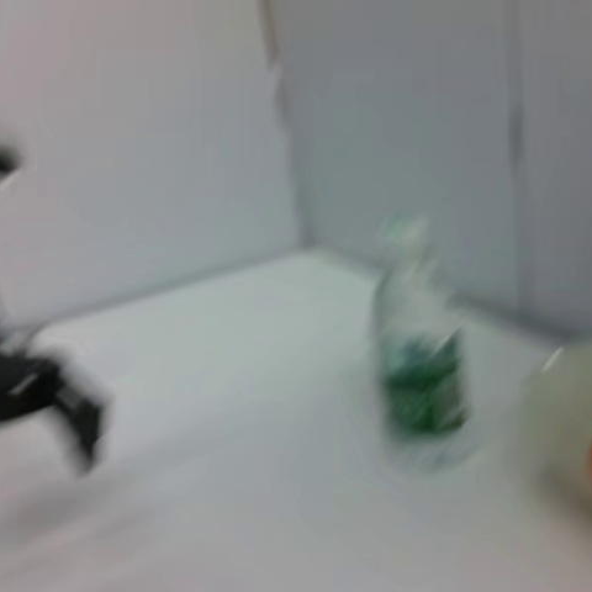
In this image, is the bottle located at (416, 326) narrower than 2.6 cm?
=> Nope
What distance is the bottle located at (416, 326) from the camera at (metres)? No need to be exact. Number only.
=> 0.48
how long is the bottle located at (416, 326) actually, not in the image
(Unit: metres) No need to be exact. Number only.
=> 0.17
